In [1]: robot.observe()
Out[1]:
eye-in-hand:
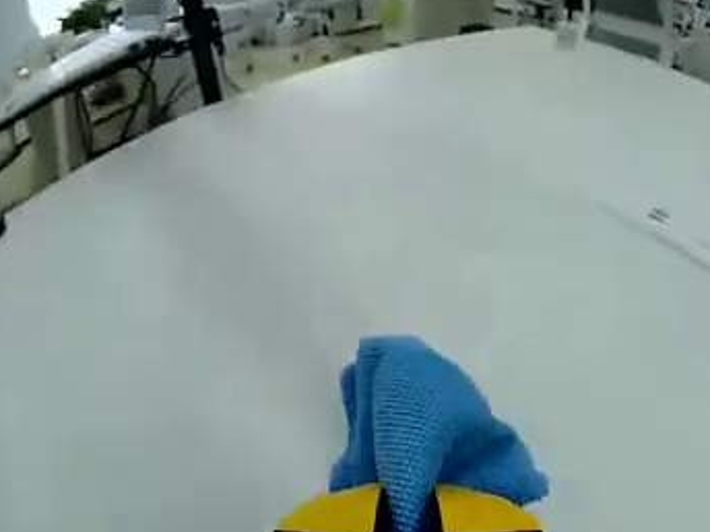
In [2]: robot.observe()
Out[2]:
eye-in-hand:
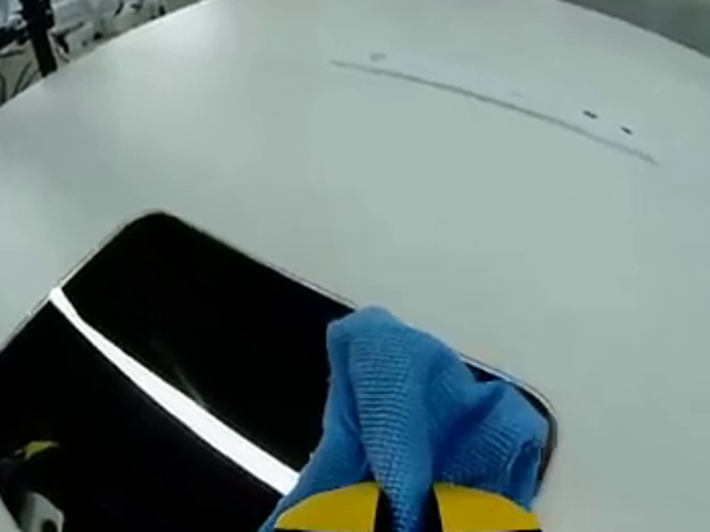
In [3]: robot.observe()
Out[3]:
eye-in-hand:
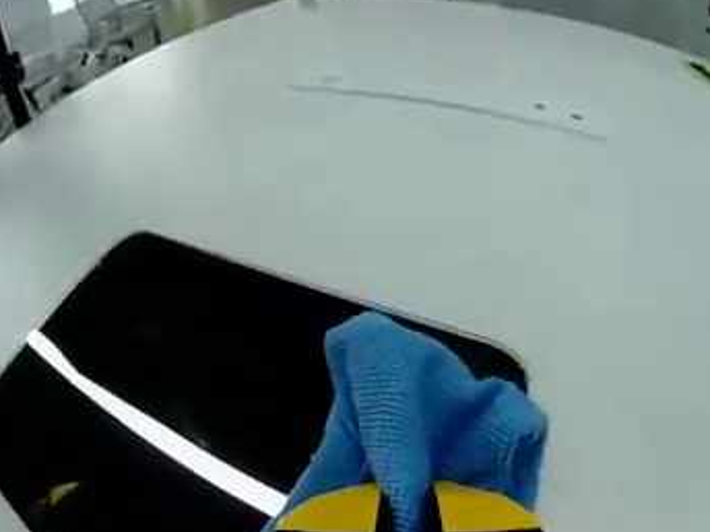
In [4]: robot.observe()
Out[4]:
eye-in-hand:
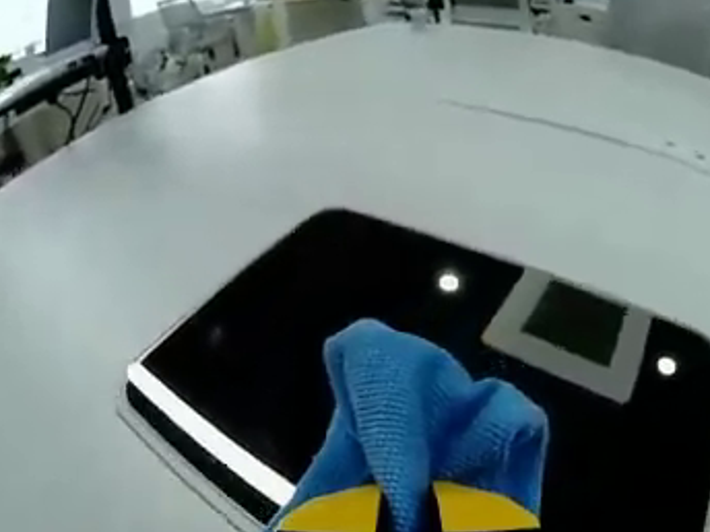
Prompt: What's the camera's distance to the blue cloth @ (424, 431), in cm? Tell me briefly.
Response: The blue cloth @ (424, 431) is at a depth of 10.9 cm.

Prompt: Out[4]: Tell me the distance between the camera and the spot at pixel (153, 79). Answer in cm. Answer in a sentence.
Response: The spot at pixel (153, 79) lies at roughly 388.8 cm from the camera.

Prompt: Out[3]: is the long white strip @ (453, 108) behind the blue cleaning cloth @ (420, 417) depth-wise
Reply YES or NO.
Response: YES

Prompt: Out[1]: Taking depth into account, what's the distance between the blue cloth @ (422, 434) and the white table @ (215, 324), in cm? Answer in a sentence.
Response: A straight line from the blue cloth @ (422, 434) to the white table @ (215, 324) would be 15.2 cm long.

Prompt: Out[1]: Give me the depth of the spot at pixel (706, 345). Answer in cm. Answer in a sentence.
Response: The spot at pixel (706, 345) appears at a camera distance of 17.8 cm.

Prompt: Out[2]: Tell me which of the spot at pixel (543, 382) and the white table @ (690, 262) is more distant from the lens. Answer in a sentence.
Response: Between the spot at pixel (543, 382) and the white table @ (690, 262), the greater distance from the camera belongs to the white table @ (690, 262).

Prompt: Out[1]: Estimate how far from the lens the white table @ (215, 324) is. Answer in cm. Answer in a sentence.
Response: From where the picture was taken, the white table @ (215, 324) is about 23.0 cm away.

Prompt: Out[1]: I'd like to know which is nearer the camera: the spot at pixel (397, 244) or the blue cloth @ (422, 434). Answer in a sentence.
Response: Between the spot at pixel (397, 244) and the blue cloth @ (422, 434), the one closer to the camera is the blue cloth @ (422, 434).

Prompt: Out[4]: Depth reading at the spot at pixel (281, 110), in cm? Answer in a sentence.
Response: The spot at pixel (281, 110) has a depth from the camera of 44.4 cm.

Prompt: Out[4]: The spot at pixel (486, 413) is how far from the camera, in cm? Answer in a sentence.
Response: The spot at pixel (486, 413) is at a depth of 11.2 cm.

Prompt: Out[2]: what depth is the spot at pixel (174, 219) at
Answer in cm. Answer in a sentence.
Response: From where the picture was taken, the spot at pixel (174, 219) is about 21.6 cm away.

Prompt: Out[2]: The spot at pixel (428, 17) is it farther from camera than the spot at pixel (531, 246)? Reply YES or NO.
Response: YES

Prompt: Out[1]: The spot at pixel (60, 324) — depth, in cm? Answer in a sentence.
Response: The camera is separated from the spot at pixel (60, 324) by 24.3 cm.

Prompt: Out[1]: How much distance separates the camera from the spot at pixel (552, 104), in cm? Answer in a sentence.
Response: The spot at pixel (552, 104) appears at a camera distance of 43.0 cm.

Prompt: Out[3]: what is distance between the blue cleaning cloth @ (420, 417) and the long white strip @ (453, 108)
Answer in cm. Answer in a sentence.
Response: Going straight from the blue cleaning cloth @ (420, 417) to the long white strip @ (453, 108) covers 29.2 cm.

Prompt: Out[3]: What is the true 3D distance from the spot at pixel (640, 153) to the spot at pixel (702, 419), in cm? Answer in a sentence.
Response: The vector from the spot at pixel (640, 153) to the spot at pixel (702, 419) has a length of 23.0 cm.

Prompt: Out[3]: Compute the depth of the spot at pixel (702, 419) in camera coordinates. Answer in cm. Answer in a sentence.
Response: The spot at pixel (702, 419) has a depth from the camera of 12.7 cm.

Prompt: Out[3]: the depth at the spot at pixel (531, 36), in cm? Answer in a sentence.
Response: The depth at the spot at pixel (531, 36) is 55.3 cm.

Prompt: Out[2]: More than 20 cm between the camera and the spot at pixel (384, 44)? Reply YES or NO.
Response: YES

